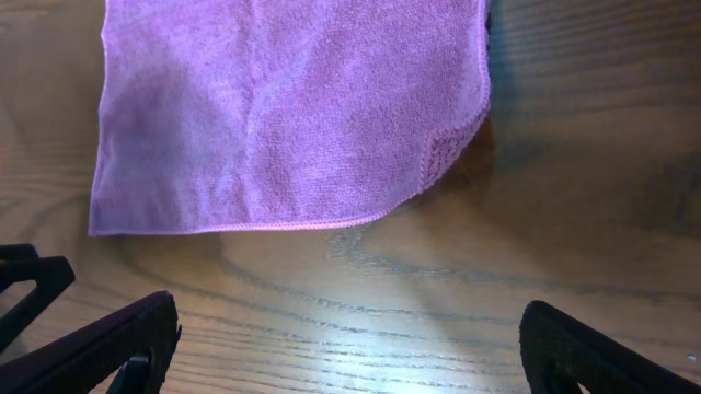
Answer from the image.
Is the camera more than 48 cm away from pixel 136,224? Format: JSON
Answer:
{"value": false}
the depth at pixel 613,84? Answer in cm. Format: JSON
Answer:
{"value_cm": 15.6}
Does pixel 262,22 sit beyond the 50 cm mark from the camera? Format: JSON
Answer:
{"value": false}
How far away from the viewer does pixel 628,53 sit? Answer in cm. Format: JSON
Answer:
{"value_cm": 15.6}
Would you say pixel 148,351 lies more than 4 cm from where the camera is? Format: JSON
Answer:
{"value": true}
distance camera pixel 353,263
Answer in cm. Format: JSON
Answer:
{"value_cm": 19.3}
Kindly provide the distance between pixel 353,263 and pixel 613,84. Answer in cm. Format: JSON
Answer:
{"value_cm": 14.8}
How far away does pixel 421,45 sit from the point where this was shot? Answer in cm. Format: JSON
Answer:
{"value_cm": 18.9}
